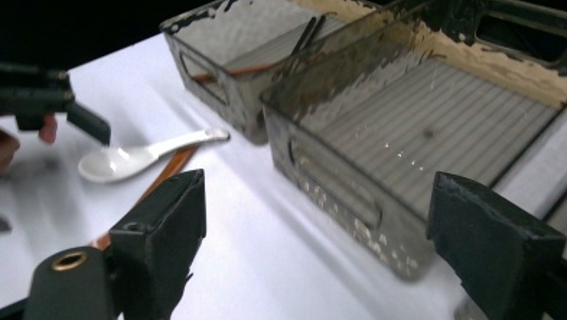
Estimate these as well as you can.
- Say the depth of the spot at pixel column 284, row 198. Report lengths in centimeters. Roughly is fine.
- roughly 26 cm
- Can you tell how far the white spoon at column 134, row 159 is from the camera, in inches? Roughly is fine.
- roughly 12 in
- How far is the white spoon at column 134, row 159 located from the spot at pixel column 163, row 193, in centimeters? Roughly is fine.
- roughly 24 cm
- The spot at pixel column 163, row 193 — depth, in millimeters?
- roughly 80 mm
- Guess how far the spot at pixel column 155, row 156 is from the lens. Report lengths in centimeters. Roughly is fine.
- roughly 29 cm
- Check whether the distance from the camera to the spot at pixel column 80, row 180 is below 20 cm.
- no
